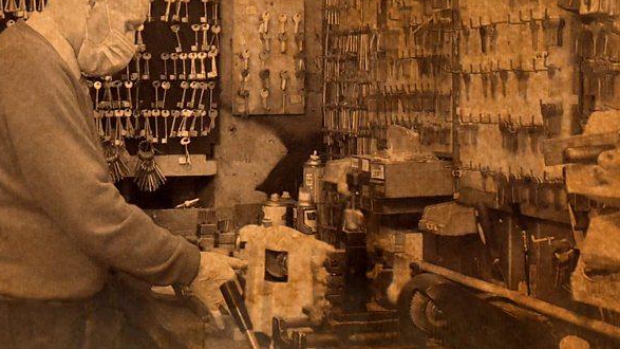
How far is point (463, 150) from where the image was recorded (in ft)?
9.59

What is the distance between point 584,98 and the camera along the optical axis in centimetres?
254

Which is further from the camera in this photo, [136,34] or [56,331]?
[136,34]

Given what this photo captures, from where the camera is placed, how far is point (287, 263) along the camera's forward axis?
9.24 feet

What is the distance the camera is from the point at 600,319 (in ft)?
8.32

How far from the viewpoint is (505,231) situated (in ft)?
9.11

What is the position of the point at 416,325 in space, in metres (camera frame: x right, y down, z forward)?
(0.36, 0.52, 2.80)

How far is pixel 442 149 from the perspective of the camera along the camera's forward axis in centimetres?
300

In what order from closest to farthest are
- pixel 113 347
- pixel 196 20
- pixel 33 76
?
1. pixel 33 76
2. pixel 113 347
3. pixel 196 20

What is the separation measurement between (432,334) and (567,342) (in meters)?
0.43

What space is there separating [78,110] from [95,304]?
0.61 meters

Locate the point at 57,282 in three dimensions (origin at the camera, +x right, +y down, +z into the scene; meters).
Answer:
(-0.69, 0.30, 2.14)

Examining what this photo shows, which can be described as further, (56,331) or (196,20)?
(196,20)

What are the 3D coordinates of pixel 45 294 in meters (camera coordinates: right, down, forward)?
(-0.72, 0.33, 2.13)

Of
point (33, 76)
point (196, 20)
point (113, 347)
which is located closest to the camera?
point (33, 76)

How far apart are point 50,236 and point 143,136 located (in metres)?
0.79

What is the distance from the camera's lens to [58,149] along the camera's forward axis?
6.46 ft

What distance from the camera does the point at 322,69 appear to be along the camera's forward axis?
2979 millimetres

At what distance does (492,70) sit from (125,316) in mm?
1499

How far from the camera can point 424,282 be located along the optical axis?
281 centimetres

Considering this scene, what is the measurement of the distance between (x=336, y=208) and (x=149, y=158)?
74 cm

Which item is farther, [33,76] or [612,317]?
[612,317]

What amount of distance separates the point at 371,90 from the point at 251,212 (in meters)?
0.69
